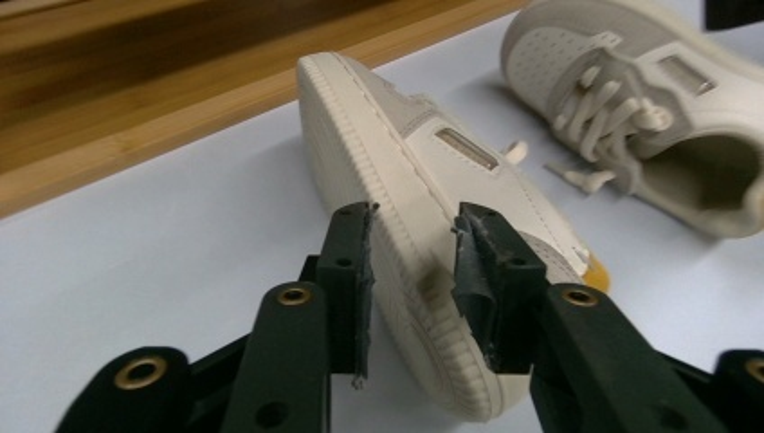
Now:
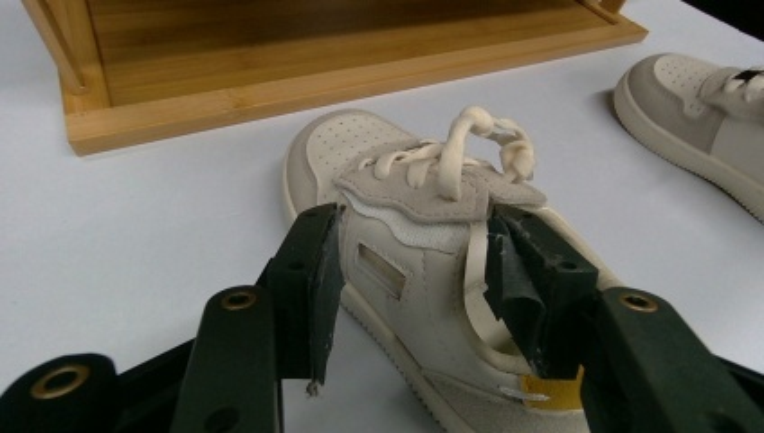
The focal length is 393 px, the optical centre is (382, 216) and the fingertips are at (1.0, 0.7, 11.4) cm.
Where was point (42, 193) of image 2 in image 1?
out of view
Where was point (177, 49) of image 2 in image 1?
[67, 102]
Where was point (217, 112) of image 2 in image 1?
[102, 161]
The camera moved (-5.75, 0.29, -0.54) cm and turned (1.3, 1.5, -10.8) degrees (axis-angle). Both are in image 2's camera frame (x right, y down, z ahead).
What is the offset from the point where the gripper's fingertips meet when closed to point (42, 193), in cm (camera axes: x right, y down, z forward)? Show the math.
Match in image 1: out of view, so can't triangulate
Depth by eye ≈ 17.1 cm
Right of the camera ≈ -15.0 cm
Down from the camera ≈ -1.0 cm
Offset = (right, down, depth) − fingertips = (-15.0, -1.0, 17.1) − (1.0, 0.7, 11.4) = (-16.0, -1.7, 5.7) cm
If I closed now, would that point be between the fingertips? no
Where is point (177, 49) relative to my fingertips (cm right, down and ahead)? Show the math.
Match in image 1: (67, 102)
Lens distortion: small
Without the rotation = (67, 102) rotated by (-1.3, -1.5, 10.8) degrees = (79, 51)
Disparity in x = 79 − 177 = -98 px
Pixels from centre = 79 − 382 = -303 px
Depth = (focal length × move right − pixels from centre × move ahead) ÷ disparity = (393 × (-5.75) − (-303) × (-0.54)) ÷ (-98) = (-2259.75 − 163.62) ÷ (-98) = -2423.37 ÷ (-98) = 24.7 cm
Right of the camera ≈ -13.0 cm
Down from the camera ≈ -10.6 cm
Offset = (right, down, depth) − fingertips = (-13.0, -10.6, 24.7) − (1.0, 0.7, 11.4) = (-14.0, -11.3, 13.3) cm
If I closed now, would that point be between the fingertips? no
